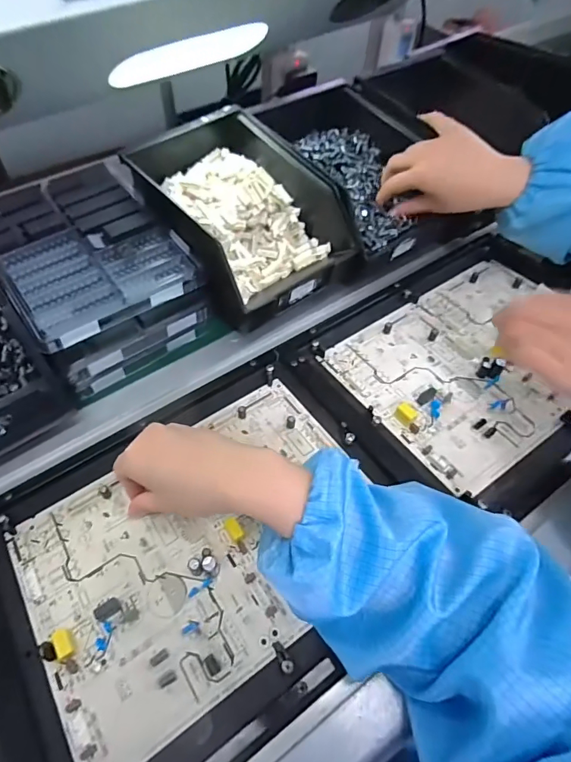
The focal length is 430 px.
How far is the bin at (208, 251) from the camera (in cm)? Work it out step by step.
Opposite edges: (167, 132), (289, 305)
True size ≈ 23.7 cm
Size in pixels = √((289 - 167)² + (305 - 132)²) = 212 px
Depth = focal length × true size / size in pixels = 430 × 23.7 / 212 = 48.1 cm
